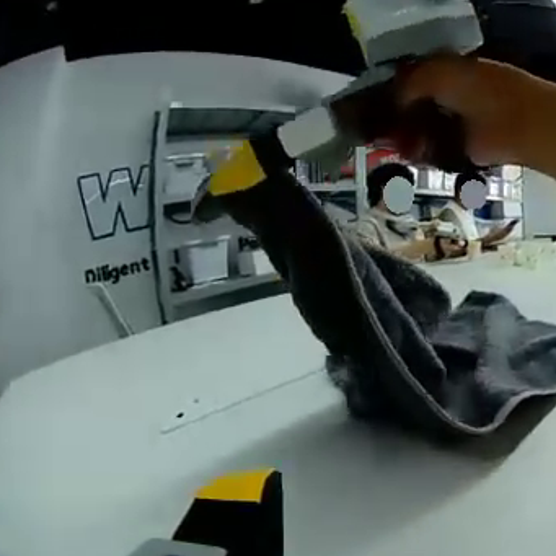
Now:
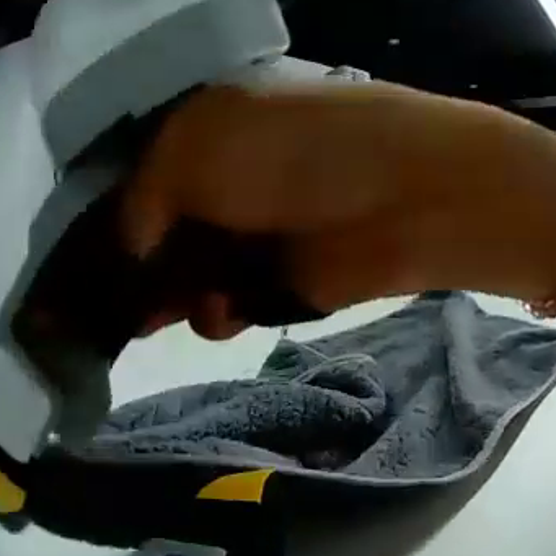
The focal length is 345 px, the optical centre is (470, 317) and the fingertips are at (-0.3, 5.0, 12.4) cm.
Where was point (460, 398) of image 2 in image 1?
[483, 383]
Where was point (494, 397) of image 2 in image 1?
[514, 385]
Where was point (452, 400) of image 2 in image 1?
[475, 385]
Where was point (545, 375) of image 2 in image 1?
out of view
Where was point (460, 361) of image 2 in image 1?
[492, 357]
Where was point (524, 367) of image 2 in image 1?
[551, 370]
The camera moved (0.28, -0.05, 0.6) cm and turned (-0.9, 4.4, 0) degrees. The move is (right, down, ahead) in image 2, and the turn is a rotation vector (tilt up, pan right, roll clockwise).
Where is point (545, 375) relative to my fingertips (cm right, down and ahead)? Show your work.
Match in image 1: out of view, so can't triangulate
Depth by eye ≈ 35.5 cm
Right of the camera ≈ 7.9 cm
Down from the camera ≈ 6.1 cm
Offset = (right, down, depth) - fingertips = (7.9, 6.1, 35.5) - (-0.3, 5.0, 12.4) = (8.2, 1.1, 23.1) cm
Is that point where the fingertips would close? no
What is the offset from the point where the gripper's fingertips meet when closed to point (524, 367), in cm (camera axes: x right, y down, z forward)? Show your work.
Match in image 1: (551, 370)
Lens distortion: small
With the camera's turn undone = (551, 370) rotated by (0.9, -4.4, 0) degrees = (523, 364)
Disparity in y = 364 - 367 = -3 px, too small to triangulate
Depth by eye ≈ 37.4 cm
Right of the camera = (x - centre x) · depth / focal length = (524 - 470) · 37.4 / 345 = 5.9 cm
Down from the camera = (y - centre y) · depth / focal length = (367 - 317) · 37.4 / 345 = 5.4 cm
Offset = (right, down, depth) - fingertips = (5.9, 5.4, 37.4) - (-0.3, 5.0, 12.4) = (6.2, 0.4, 25.0) cm
Is that point where the fingertips would close? no
